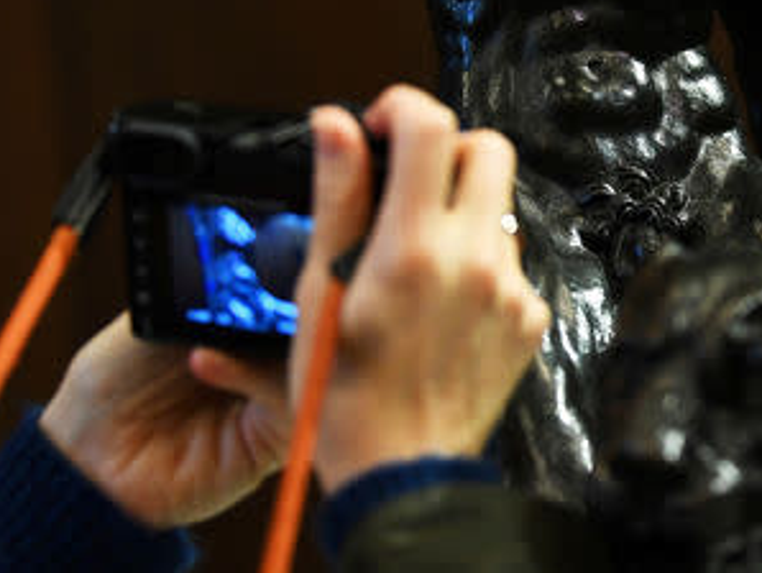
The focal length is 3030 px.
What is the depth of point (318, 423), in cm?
79.5
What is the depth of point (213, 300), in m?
0.855
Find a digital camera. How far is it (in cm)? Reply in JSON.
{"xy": [213, 221], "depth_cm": 84.9}
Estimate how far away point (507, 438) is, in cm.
92.9
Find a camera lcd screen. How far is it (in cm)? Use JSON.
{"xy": [236, 267], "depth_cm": 85.0}
